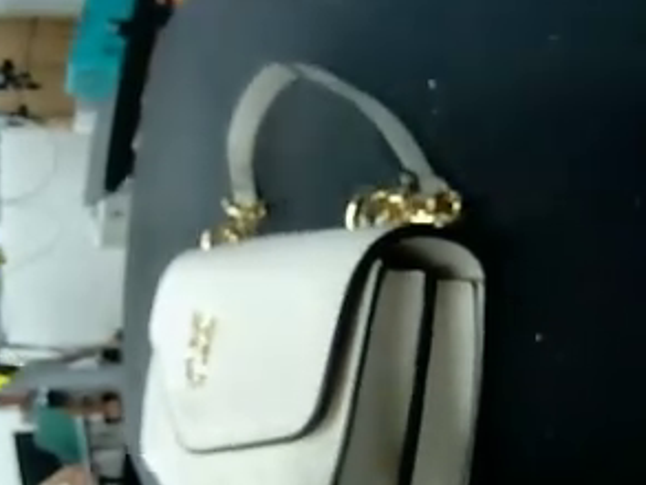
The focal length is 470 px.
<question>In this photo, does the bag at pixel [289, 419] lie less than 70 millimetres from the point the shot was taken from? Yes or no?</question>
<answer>No.</answer>
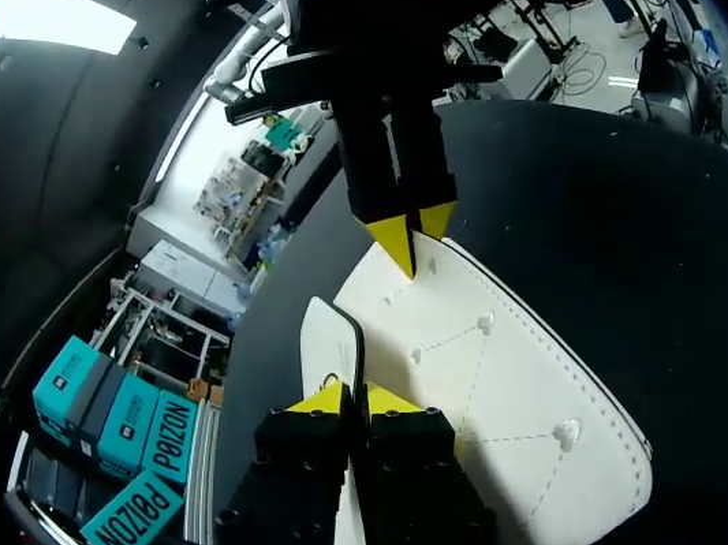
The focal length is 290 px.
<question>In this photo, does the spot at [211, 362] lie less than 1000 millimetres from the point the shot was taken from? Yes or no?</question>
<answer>No.</answer>
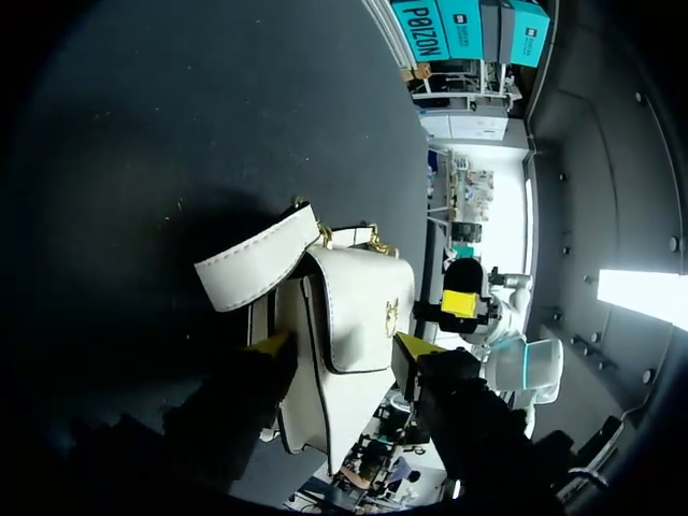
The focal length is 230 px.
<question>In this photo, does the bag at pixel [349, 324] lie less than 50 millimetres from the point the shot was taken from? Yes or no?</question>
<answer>No.</answer>
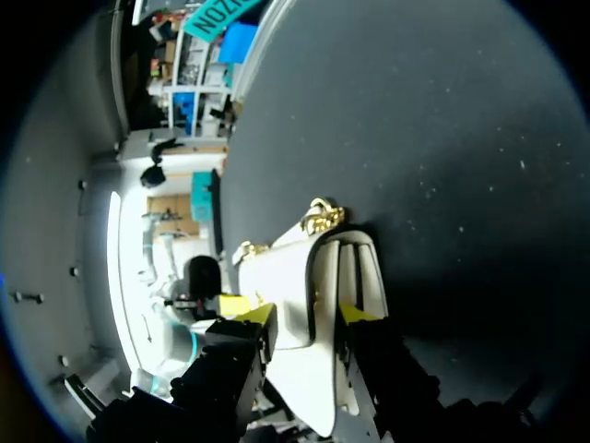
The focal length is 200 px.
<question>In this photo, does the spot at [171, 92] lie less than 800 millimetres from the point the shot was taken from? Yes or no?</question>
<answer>No.</answer>
